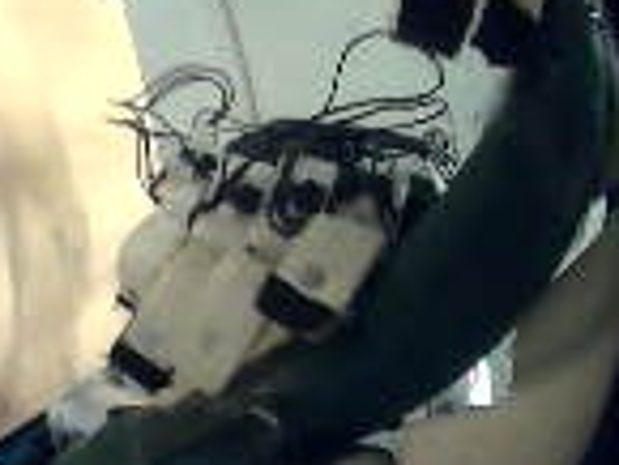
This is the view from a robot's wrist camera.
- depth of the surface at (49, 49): 35 centimeters
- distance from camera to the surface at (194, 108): 112 centimeters
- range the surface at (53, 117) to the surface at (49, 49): 13 centimeters
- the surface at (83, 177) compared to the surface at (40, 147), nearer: the surface at (40, 147)
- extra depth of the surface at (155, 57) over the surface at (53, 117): 70 centimeters
